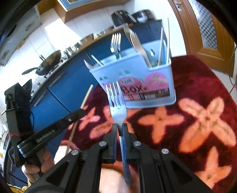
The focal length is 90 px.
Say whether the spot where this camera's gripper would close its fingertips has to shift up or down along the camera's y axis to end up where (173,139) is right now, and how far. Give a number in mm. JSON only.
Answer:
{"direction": "down", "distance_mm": 30}

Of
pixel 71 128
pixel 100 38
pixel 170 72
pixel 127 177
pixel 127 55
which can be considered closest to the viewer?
pixel 127 177

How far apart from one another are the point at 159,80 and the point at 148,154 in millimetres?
145

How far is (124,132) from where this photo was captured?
10.1 centimetres

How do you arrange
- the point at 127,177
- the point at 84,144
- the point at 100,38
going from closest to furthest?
1. the point at 127,177
2. the point at 84,144
3. the point at 100,38

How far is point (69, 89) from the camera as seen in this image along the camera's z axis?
1.950 ft

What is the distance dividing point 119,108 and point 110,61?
162 mm

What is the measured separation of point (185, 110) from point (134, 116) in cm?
12.9

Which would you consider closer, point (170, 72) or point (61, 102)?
point (170, 72)

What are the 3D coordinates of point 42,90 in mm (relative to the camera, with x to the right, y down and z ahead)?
(-546, -88, 470)

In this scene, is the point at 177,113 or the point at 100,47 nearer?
the point at 177,113

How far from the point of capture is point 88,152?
69 millimetres

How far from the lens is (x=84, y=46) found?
0.530m

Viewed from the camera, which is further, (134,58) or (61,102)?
(61,102)

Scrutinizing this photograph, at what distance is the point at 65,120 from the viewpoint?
136mm

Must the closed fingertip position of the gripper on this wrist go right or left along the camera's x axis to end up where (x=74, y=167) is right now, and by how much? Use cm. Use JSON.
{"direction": "left", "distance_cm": 3.3}

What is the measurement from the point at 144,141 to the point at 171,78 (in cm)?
13.9

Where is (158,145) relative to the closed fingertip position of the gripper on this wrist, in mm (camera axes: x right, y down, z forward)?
(72, 41, 16)

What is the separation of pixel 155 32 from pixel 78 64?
1.074 metres

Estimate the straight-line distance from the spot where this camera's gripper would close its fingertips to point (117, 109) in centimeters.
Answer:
2.9

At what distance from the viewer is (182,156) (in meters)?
0.106

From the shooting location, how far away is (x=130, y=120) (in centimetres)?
22.2

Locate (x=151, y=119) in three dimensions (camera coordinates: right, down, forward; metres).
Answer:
(0.073, 0.036, 0.196)

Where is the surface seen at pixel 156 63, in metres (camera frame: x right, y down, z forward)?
(0.091, -0.095, 0.193)

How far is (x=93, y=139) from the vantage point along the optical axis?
0.228 meters

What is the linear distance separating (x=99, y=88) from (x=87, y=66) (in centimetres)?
24.9

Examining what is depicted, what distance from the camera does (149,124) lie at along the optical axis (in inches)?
7.37
